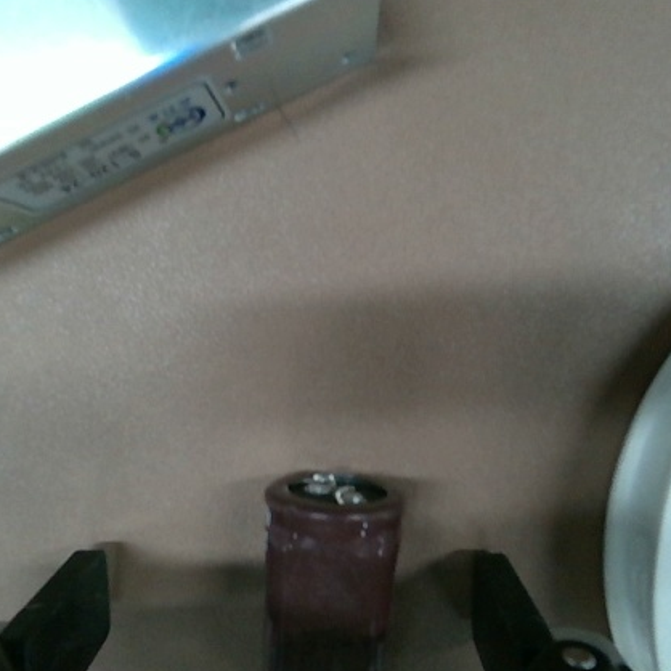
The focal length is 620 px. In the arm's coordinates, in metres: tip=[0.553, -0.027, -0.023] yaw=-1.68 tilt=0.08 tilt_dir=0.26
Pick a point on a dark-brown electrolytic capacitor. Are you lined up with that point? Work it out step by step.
Dark-brown electrolytic capacitor: pixel (331, 578)
Spot straight below the gripper: (290, 587)
Error right in the picture ~ 0.012 m
Error up in the picture ~ 0.018 m
Picture right, in the arm's axes = (cos(yaw), sin(yaw)) = (cos(-1.68), sin(-1.68)) = (-0.109, -0.994)
Picture up, in the arm's axes = (-sin(yaw), cos(yaw)) = (0.994, -0.109)
Move = error right * picture right + error up * picture up = 0.012 * (-0.109, -0.994) + 0.018 * (0.994, -0.109) = (0.017, -0.014) m
Target = tip + move = (0.553, -0.027) + (0.017, -0.014) = (0.570, -0.041) m
Distance to move = sqrt(0.017**2 + (-0.014)**2) = 0.022 m
Lined up (within 0.02 m)? 0.022 >= 0.02, so no
